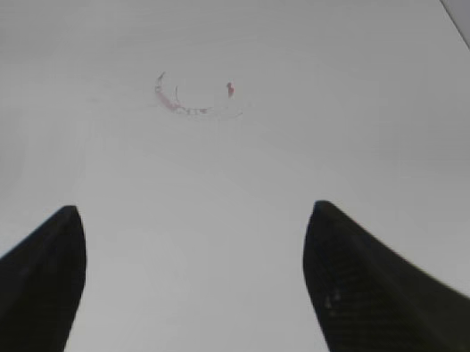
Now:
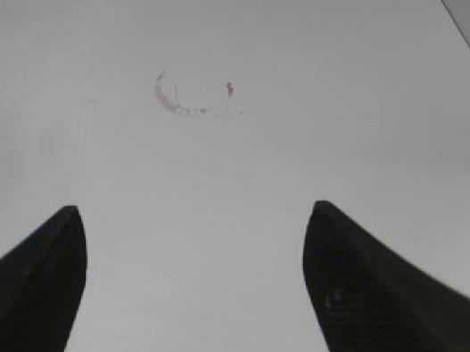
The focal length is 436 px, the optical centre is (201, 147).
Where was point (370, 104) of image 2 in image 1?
[370, 104]
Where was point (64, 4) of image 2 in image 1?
[65, 4]
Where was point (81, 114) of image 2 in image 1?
[82, 114]
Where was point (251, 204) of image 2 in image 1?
[252, 204]
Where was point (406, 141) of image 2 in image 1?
[406, 141]
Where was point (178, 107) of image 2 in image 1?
[179, 107]
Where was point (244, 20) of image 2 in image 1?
[244, 20]
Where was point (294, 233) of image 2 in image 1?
[294, 233]
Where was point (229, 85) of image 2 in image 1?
[229, 85]
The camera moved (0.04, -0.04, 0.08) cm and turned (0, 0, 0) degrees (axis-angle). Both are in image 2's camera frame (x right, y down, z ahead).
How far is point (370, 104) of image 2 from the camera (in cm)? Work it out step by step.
Match in image 1: (370, 104)
Lens distortion: small
Corrected for the turn = (370, 104) rotated by (0, 0, 0) degrees = (370, 104)
Disparity in x = 370 - 370 = 0 px, too small to triangulate
Depth: about 43.7 cm
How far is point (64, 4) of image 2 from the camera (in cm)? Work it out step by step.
Match in image 1: (65, 4)
Lens distortion: small
Corrected for the turn = (65, 4) rotated by (0, 0, 0) degrees = (65, 4)
Disparity in x = 65 - 64 = 1 px, too small to triangulate
Depth: about 55.2 cm
